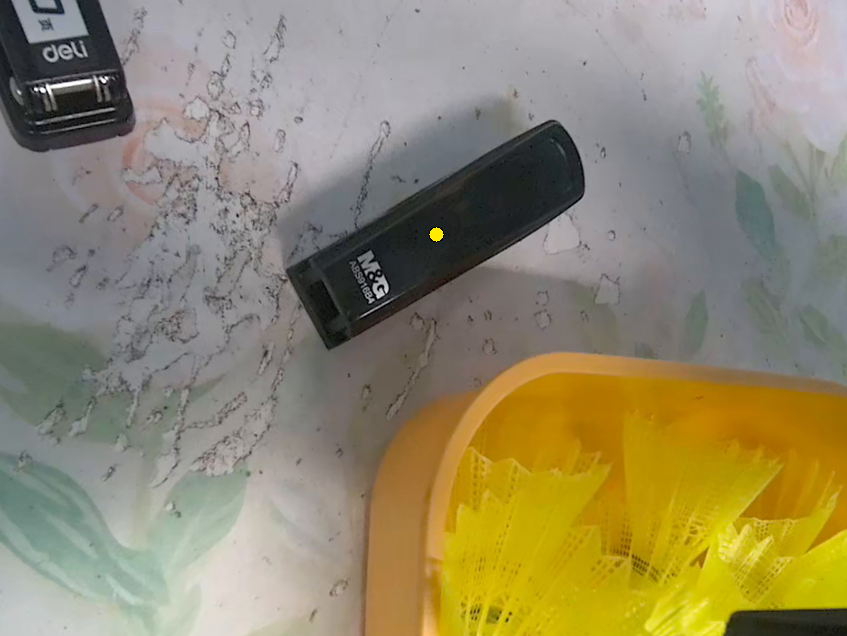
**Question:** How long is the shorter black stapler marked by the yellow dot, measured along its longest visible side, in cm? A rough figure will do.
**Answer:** 11cm

